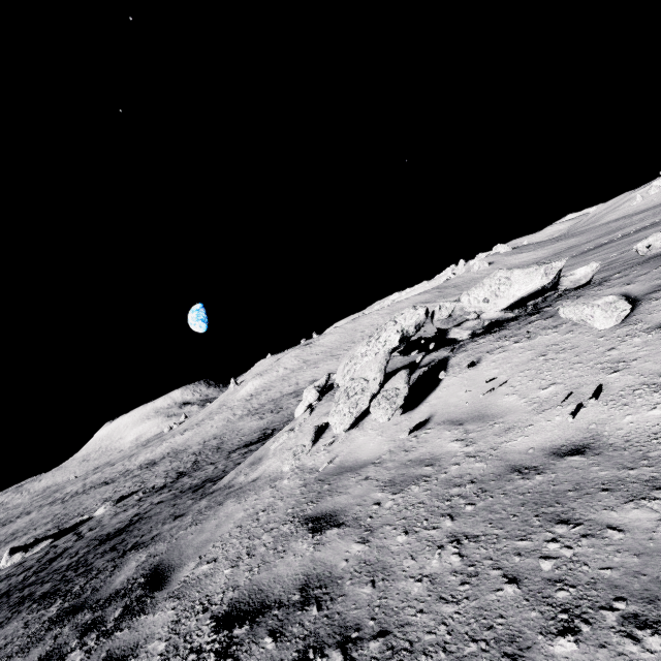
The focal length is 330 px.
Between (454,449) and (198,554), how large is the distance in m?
3.35

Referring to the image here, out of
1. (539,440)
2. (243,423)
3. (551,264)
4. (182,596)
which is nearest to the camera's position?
(539,440)

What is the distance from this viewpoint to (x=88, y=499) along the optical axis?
154 feet

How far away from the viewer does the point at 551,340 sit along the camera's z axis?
4.50 meters

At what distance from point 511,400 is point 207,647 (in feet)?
11.4

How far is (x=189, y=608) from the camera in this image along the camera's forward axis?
2887mm

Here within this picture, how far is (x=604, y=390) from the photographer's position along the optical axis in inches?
116

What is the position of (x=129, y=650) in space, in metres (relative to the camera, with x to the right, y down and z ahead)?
(-1.67, 2.66, 2.75)

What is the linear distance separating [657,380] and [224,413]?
72771 mm

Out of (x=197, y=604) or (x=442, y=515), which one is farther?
(x=197, y=604)

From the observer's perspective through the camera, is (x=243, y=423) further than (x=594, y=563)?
Yes

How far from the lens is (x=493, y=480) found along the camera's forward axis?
2.63m

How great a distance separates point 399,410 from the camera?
5.29 metres

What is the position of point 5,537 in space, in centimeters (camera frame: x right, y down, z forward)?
(-4739, 3021, 4822)

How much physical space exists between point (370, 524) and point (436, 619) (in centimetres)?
118

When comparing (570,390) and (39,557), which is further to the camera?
(39,557)

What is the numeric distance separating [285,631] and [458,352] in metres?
5.18

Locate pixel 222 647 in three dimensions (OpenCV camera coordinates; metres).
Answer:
(-0.71, 2.08, 2.17)

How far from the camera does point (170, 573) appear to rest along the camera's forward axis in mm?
3938

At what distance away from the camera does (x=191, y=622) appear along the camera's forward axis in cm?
266

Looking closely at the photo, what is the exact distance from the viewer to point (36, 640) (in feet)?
13.4

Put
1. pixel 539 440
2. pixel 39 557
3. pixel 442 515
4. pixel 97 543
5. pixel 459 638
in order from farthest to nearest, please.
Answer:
pixel 39 557 > pixel 97 543 > pixel 539 440 > pixel 442 515 > pixel 459 638

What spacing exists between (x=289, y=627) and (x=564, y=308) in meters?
4.04
